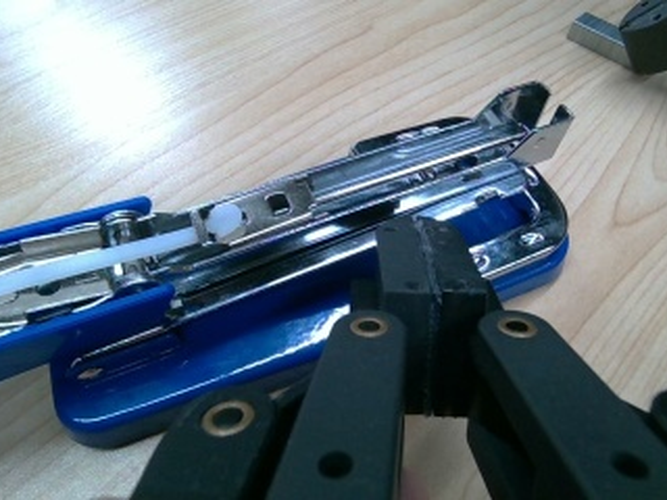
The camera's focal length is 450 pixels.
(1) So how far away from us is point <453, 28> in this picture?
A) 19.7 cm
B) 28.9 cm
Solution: A)
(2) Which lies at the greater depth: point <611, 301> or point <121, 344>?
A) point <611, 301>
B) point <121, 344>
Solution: A)
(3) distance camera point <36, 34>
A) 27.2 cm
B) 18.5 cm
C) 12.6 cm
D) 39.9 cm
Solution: B)
